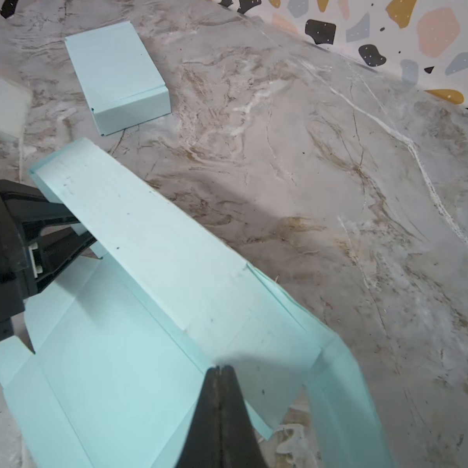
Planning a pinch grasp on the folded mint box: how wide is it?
0.101 m

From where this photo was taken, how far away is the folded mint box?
0.357 m

